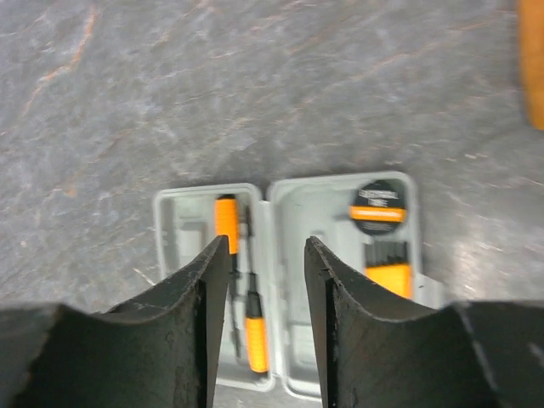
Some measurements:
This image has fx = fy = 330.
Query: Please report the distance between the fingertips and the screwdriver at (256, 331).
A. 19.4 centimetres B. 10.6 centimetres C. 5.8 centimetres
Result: A. 19.4 centimetres
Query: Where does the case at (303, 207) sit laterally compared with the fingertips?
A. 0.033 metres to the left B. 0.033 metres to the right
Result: B. 0.033 metres to the right
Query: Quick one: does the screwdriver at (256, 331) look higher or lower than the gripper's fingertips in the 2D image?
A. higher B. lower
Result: B. lower
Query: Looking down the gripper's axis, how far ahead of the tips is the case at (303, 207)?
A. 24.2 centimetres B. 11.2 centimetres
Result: B. 11.2 centimetres
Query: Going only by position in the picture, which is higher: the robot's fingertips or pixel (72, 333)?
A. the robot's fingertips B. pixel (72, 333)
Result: A. the robot's fingertips
